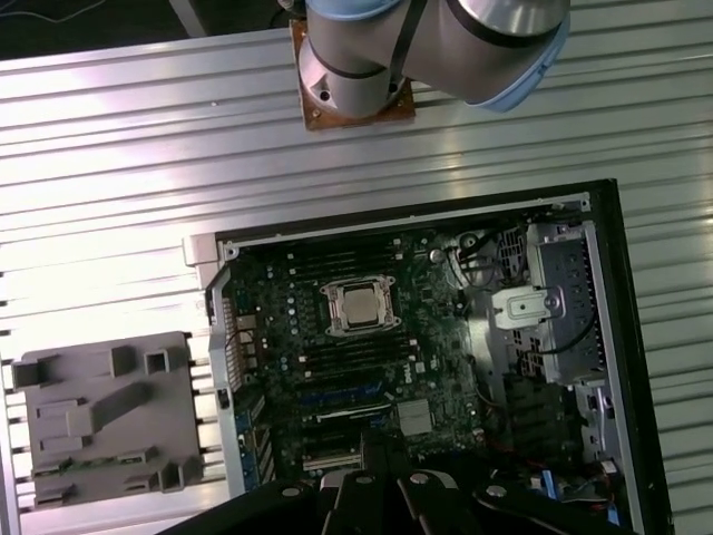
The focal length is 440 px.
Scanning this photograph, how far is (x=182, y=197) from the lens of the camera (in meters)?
0.620

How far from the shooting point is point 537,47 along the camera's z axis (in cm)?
37.3

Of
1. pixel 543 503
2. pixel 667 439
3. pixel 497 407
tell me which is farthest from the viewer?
pixel 667 439

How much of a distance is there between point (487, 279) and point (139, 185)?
0.509 metres

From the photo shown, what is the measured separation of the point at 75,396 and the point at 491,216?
0.583m

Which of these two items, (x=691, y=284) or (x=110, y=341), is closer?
(x=110, y=341)

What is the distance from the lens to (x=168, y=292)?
0.613 meters

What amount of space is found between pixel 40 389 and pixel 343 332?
16.19 inches

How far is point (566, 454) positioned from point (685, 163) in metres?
0.471

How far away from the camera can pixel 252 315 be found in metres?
0.564

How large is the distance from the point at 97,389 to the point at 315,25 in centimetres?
53.4

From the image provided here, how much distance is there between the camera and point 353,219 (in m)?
0.452

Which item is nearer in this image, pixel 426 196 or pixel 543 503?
pixel 543 503

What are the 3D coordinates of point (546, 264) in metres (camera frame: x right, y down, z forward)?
(0.229, -0.009, 0.530)

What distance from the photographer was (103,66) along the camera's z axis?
621 mm

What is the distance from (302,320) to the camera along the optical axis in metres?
0.593

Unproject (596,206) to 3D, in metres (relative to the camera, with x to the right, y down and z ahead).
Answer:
(0.256, -0.070, 0.466)

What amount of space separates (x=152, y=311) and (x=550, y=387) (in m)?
0.531

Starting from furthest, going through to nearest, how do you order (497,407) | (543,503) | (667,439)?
1. (667,439)
2. (497,407)
3. (543,503)

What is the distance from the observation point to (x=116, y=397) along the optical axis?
524 millimetres

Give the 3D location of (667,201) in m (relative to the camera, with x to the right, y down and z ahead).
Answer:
(0.464, -0.106, 0.650)

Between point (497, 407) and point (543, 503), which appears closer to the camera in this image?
point (543, 503)

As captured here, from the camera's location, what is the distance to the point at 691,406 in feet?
2.088
